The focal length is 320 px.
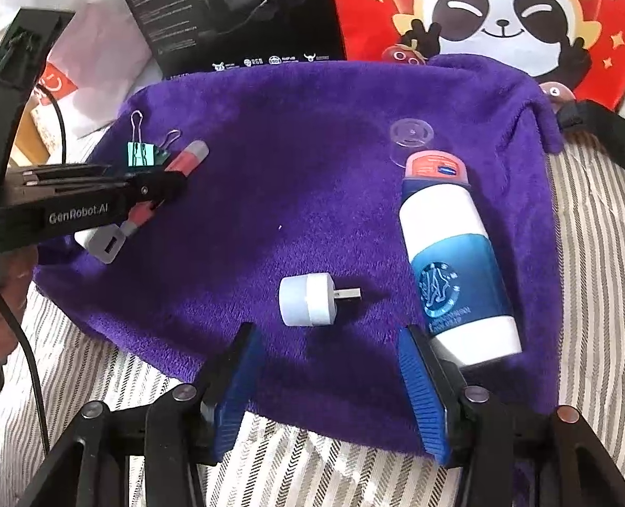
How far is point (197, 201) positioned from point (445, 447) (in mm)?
197

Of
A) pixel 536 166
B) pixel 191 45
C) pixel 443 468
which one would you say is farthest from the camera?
pixel 191 45

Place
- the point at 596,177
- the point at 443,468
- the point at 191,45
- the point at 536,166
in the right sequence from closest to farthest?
1. the point at 443,468
2. the point at 536,166
3. the point at 596,177
4. the point at 191,45

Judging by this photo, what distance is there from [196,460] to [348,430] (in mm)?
57

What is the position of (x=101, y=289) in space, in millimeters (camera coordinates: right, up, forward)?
(-147, -25, 188)

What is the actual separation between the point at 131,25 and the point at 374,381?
1.256ft

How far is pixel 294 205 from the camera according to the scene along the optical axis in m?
0.18

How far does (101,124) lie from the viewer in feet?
1.04

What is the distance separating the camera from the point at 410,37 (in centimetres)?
17.6

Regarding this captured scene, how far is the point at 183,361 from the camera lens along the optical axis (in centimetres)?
12.0

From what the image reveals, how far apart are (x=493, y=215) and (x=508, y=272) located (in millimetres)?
35

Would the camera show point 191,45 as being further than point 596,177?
Yes

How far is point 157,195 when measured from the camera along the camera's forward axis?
0.19 metres

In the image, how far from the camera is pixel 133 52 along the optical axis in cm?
26.4

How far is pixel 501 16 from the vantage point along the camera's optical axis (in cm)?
13.5

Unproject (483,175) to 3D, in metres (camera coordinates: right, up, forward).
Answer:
(0.099, 0.045, 0.164)

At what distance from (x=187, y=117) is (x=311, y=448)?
0.27m

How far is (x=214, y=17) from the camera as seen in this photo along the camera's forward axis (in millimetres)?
220

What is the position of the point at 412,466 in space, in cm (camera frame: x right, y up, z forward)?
(4.1, -9.0, 11.0)

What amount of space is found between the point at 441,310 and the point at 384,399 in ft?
0.15

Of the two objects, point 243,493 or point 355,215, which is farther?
point 355,215

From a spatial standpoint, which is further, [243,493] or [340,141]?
[340,141]

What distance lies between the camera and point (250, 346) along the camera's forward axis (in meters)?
0.10
